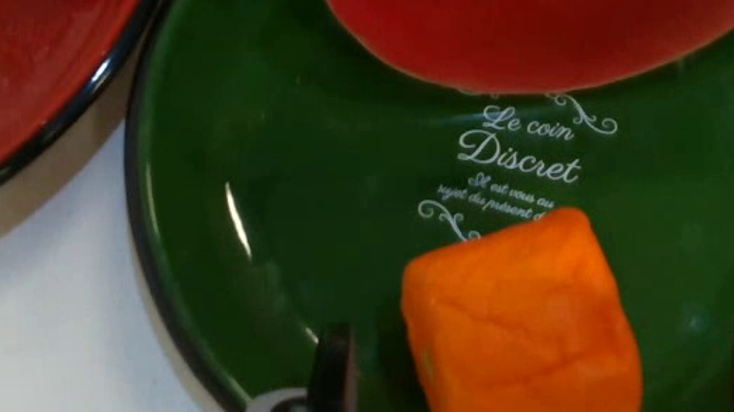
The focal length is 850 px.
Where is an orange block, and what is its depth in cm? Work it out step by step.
Pixel: (523, 333)
Opposite edges: (418, 379), (624, 310)
Span in the image = sqrt((624 - 418)^2 + (379 - 310)^2) = 217 px
True span: about 5.7 cm
Depth = focal length * true span / span in the image = 850 * 5.7 / 217 = 22.3 cm
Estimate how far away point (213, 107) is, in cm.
26.3
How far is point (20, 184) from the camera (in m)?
0.27
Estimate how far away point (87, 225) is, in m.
0.27
